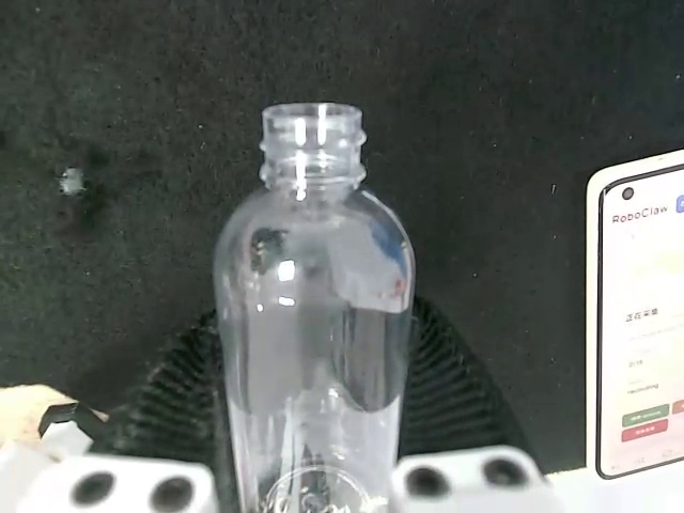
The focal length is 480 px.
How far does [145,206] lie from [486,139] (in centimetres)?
12.7

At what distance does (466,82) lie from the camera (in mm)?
173

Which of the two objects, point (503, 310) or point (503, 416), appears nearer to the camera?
point (503, 416)

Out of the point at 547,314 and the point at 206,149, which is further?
the point at 547,314

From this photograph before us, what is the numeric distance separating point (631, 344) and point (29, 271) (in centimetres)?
24.8

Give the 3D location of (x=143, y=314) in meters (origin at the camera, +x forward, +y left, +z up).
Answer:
(0.188, 0.074, -0.024)

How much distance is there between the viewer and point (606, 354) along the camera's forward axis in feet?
0.710

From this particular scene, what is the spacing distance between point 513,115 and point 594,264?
73 mm

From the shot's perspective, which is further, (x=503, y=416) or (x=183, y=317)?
(x=183, y=317)

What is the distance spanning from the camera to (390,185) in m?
0.183

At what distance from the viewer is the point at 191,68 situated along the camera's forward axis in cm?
16.1

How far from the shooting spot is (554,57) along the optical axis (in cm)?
17.3

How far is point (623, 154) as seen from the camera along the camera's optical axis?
189 mm

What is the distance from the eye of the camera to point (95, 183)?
0.557 ft

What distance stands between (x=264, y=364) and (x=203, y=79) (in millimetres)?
103

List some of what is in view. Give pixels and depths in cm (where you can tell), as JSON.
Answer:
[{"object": "clear bottle", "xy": [316, 322]}, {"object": "phone", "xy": [641, 352], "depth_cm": 21.7}]

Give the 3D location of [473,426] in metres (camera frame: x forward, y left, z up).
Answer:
(0.088, -0.025, -0.032)

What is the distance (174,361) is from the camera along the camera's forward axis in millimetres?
103
